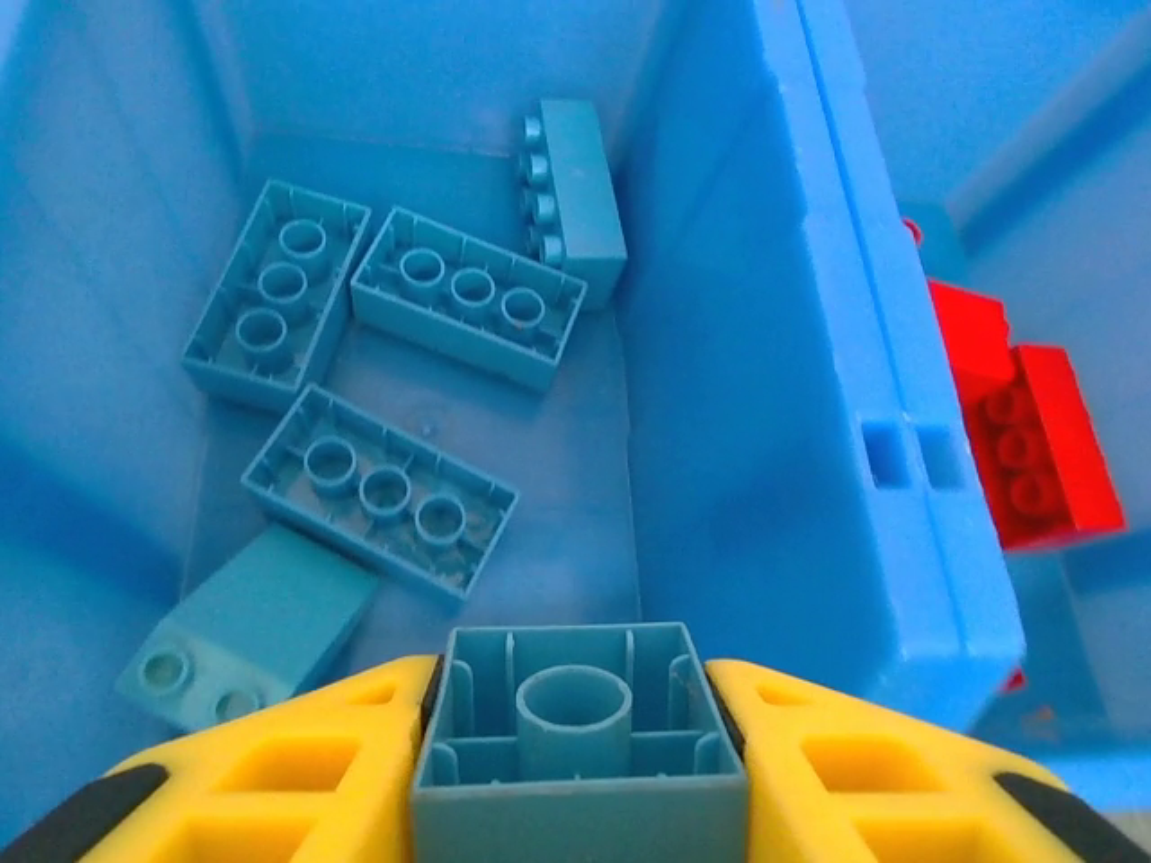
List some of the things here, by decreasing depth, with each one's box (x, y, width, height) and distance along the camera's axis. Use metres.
- blue plastic bin: [847, 0, 304, 811]; 0.256 m
- red toy brick: [928, 279, 86, 127]; 0.233 m
- red toy brick: [964, 345, 162, 205]; 0.224 m
- teal sloped toy brick: [351, 209, 235, 181]; 0.208 m
- teal sloped toy brick: [183, 180, 187, 232]; 0.192 m
- teal sloped toy brick: [241, 385, 277, 216]; 0.184 m
- teal sloped toy brick: [115, 525, 263, 207]; 0.157 m
- blue plastic bin: [0, 0, 1023, 841]; 0.145 m
- teal sloped toy brick: [410, 624, 338, 239]; 0.075 m

